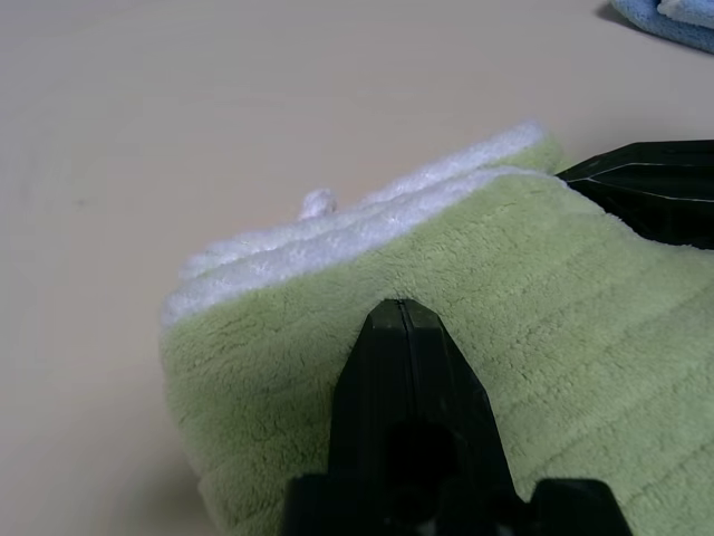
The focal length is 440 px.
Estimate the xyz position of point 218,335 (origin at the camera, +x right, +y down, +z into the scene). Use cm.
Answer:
(-3.4, 1.6, 10.8)

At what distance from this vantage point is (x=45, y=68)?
0.768ft

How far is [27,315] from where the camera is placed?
5.54 inches

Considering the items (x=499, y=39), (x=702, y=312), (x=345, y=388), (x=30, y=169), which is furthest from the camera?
(x=499, y=39)

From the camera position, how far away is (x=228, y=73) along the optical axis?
0.757ft

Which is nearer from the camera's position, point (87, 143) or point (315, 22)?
point (87, 143)

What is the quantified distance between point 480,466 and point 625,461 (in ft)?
0.17

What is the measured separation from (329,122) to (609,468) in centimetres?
17.1

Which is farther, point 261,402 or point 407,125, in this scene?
point 407,125

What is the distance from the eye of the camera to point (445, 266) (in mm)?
124

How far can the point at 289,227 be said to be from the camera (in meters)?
0.14

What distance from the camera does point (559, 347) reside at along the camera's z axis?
0.11m

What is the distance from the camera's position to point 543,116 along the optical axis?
0.21 m

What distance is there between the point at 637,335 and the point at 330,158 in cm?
13.1

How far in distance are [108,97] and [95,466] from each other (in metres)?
0.18

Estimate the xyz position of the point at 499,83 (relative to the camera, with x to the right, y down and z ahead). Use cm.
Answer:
(7.4, -9.8, 22.6)

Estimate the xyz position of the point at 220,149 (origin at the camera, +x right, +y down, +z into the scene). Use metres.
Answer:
(-0.060, -0.054, 0.193)

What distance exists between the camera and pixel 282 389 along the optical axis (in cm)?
10.3

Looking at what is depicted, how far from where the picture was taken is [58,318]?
0.14m

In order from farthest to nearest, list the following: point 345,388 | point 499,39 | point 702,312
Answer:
point 499,39, point 702,312, point 345,388

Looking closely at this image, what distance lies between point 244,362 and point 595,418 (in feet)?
0.27

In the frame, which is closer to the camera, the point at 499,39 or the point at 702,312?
the point at 702,312

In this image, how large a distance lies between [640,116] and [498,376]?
0.18 m
